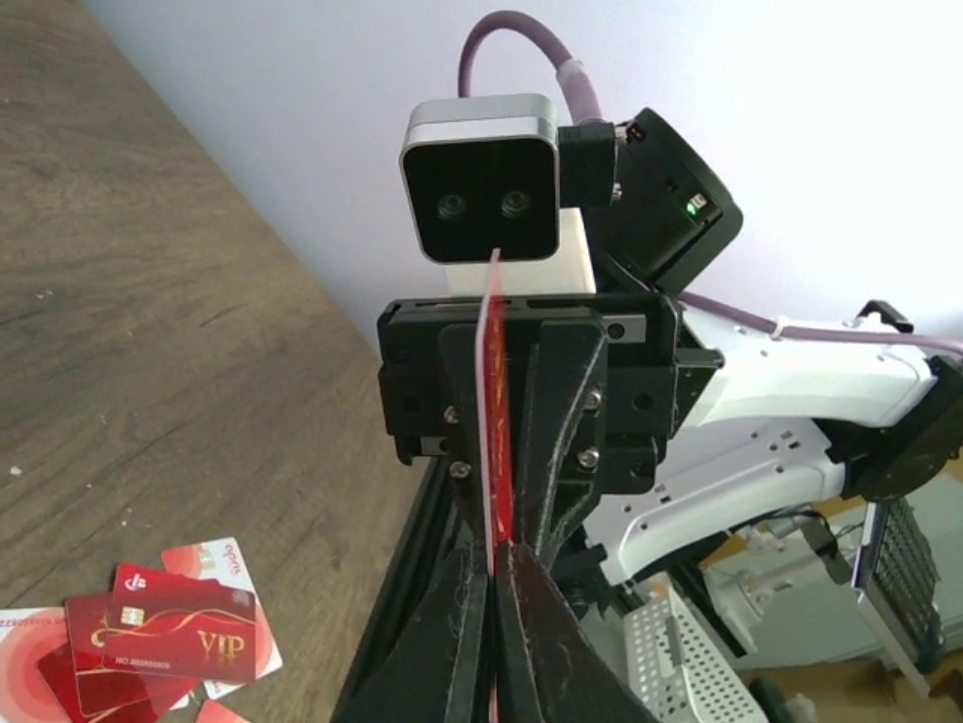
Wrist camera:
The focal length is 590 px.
approx. length of the red card marked VIP at (182, 625):
0.083 m
breadth of the red card marked VIP at (182, 625):
0.051 m
